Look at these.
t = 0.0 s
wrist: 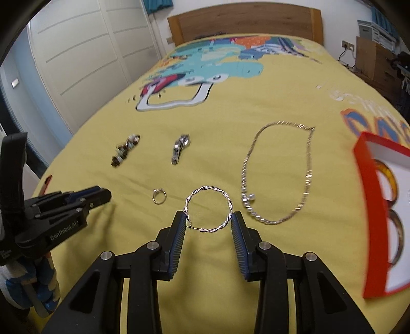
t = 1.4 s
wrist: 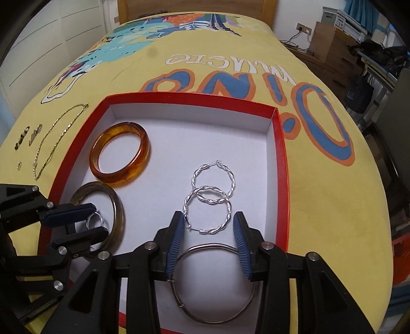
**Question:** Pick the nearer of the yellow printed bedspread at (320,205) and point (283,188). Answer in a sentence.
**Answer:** Point (283,188) is closest.

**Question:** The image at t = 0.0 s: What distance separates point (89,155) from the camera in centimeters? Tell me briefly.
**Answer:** Roughly 31.7 centimeters from the viewpoint.

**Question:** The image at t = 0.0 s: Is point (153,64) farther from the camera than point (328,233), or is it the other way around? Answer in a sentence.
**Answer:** I'd go with point (153,64).

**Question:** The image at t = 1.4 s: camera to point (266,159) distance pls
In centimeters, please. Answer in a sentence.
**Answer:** It's 15.3 centimeters away.

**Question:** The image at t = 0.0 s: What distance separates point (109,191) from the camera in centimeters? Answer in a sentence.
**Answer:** I'd say 17.8 centimeters.

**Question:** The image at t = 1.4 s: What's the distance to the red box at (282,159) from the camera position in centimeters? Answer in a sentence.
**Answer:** It's roughly 11.8 centimeters from the lens.

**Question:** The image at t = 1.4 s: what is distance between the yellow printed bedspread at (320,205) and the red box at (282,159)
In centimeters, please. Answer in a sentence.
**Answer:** That's roughly 6.9 centimeters.

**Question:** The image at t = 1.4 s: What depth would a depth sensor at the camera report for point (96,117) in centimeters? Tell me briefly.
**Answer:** 14.4 centimeters, roughly.

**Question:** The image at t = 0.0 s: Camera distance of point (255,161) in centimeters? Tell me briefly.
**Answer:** 18.5 centimeters from the camera.

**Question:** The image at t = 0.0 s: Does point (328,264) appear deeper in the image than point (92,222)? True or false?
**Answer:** false

